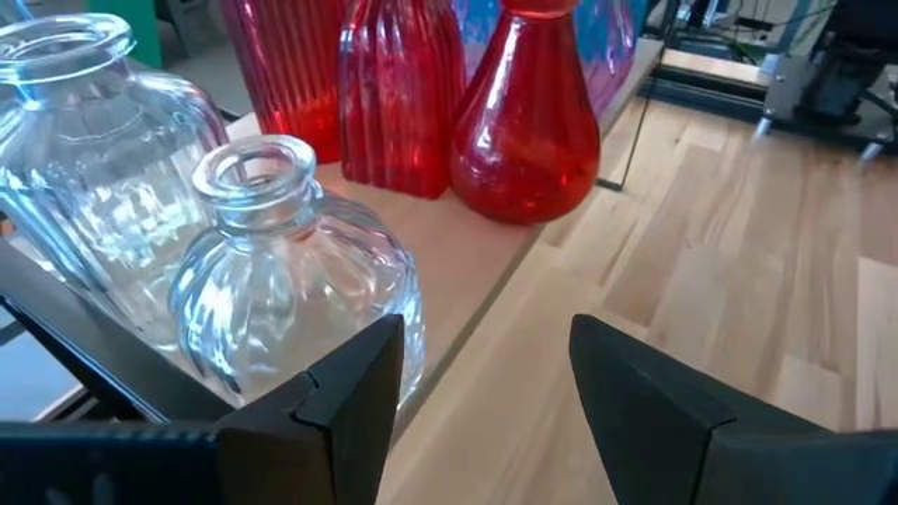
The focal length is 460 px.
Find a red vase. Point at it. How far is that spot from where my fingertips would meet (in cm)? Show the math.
Where the fingertips would meet: pixel (494, 335), depth: about 11.0 cm
Red vase: pixel (525, 140), depth: about 18.0 cm
Forward = object depth - fingertip depth = 18.0 - 11.0 = 7.0 cm
Right of the fingertips: about 1.9 cm
Down from the fingertips: about -6.5 cm
Distance = sqrt(forward^2 + right^2 + down^2) = sqrt(7.0^2 + 1.9^2 + (-6.5)^2) = 9.7 cm
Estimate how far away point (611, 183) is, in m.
0.472
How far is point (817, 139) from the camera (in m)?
0.525
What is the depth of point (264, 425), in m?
0.057
